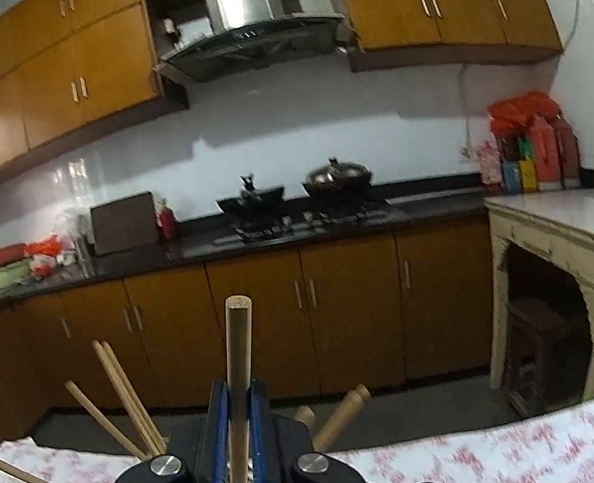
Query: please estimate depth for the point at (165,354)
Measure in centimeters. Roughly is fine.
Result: approx. 157 centimeters
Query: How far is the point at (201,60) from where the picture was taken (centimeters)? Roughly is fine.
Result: approx. 157 centimeters
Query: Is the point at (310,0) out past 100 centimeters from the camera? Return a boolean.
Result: true
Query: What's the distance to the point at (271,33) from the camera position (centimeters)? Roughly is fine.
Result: approx. 145 centimeters
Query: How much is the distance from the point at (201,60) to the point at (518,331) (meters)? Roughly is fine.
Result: approx. 1.72 meters
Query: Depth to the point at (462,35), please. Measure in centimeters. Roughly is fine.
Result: approx. 146 centimeters
